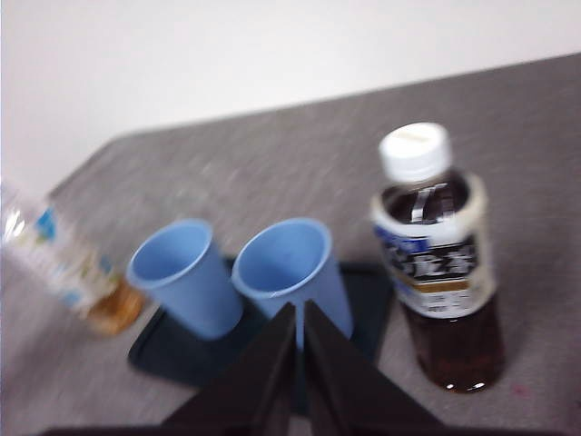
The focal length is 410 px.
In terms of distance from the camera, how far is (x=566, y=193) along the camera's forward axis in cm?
41.6

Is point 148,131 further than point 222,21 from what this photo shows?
Yes

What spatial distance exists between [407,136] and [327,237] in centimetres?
12.7

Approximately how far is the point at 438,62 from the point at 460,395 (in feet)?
1.776

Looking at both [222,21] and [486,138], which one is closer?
[486,138]

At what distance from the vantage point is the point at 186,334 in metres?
0.444

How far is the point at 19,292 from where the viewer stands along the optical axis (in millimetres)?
637

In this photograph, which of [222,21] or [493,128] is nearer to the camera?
[493,128]

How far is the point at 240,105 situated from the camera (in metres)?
0.860

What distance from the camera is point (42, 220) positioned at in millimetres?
390

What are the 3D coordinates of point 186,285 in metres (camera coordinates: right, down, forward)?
(-0.099, 0.062, 0.364)

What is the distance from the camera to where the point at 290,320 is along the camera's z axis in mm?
107

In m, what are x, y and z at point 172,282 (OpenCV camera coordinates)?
(-0.109, 0.057, 0.355)

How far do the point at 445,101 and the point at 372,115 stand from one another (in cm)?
11.3

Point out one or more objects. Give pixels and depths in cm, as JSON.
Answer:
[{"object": "oolong bottle", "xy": [439, 260], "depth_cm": 22.8}]

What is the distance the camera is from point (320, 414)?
95 mm

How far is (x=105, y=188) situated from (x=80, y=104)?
1.013ft

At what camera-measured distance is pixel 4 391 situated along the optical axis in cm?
47.9
